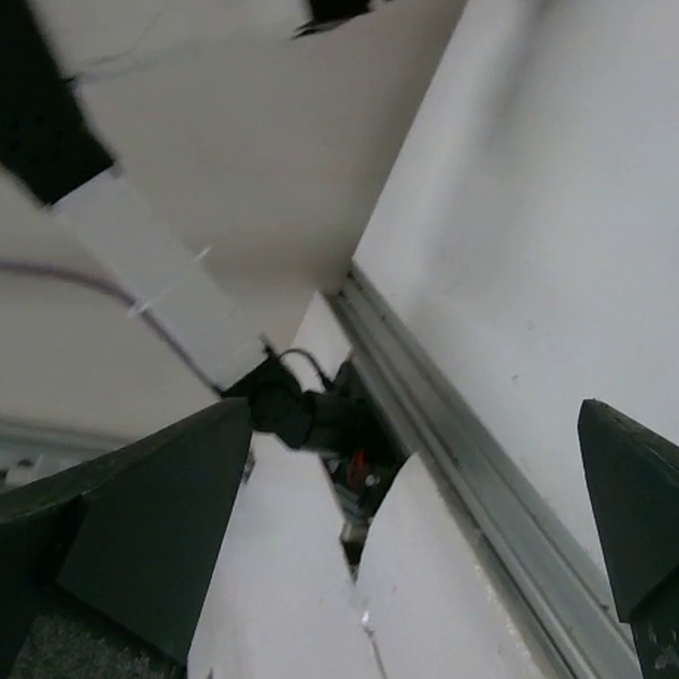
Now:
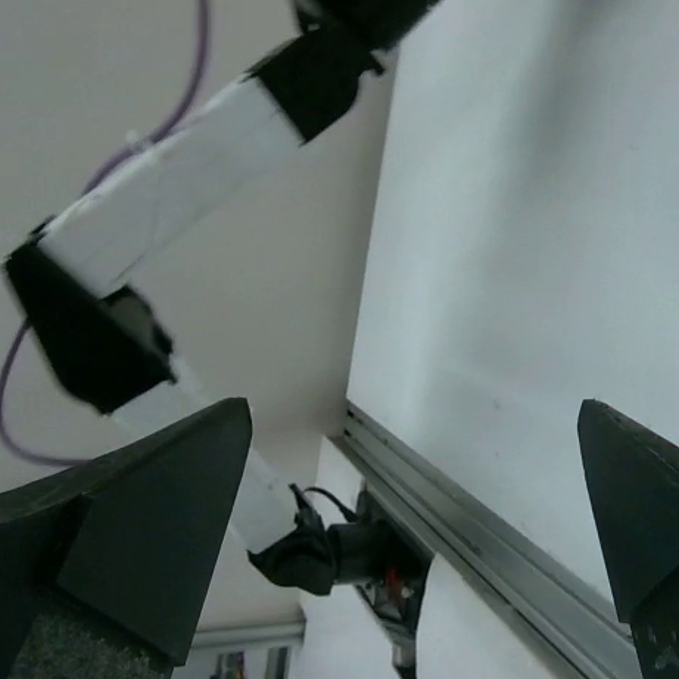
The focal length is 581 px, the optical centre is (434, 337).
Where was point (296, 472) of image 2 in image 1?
[276, 315]
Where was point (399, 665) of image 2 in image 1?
[346, 541]
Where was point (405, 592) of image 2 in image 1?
[370, 480]
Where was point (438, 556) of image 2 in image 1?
[414, 456]
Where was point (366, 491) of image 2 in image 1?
[350, 362]
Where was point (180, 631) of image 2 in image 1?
on the gripper
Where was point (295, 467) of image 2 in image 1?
[277, 310]
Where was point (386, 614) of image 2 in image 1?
[342, 490]
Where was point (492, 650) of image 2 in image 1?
[449, 566]
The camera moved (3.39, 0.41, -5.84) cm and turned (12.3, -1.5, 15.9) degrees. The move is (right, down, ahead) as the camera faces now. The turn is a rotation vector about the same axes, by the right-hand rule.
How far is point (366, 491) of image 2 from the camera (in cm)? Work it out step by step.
Match in image 1: (350, 362)
Lens distortion: small
With the camera's turn undone = (350, 362) rotated by (-12.3, 1.5, -15.9) degrees = (391, 509)
Shift in x = 391 - 366 = 25 px
Pixels from centre = 391 - 434 = -43 px
Depth = (focal length * move right - pixels from centre * move ahead) / shift = (581 * 3.39 - (-43) * (-5.84)) / 25 = (1969.59 - 251.12) / 25 = 1718.47 / 25 = 68.7 cm
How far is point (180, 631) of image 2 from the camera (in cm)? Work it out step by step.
Match in image 1: it moves with the camera, so can't triangulate
Depth by eye ~ 11.0 cm
